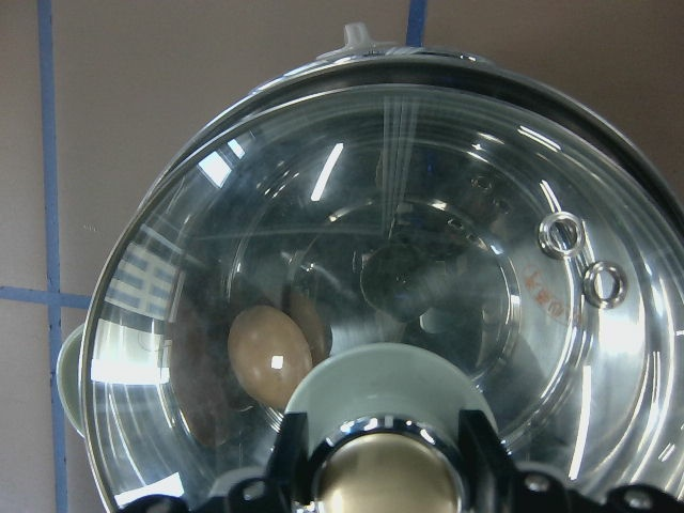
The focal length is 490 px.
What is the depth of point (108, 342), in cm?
19.9
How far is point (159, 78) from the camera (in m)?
0.318
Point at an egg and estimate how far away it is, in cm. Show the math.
Location: (269, 352)
Endpoints: (243, 387), (290, 318)
Apparent size = sqrt((290 - 243)^2 + (387 - 318)^2) = 83 px
True size: about 4.4 cm
Distance from the camera = focal length * true size / apparent size = 490 * 4.4 / 83 = 26.0 cm
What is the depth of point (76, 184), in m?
0.339
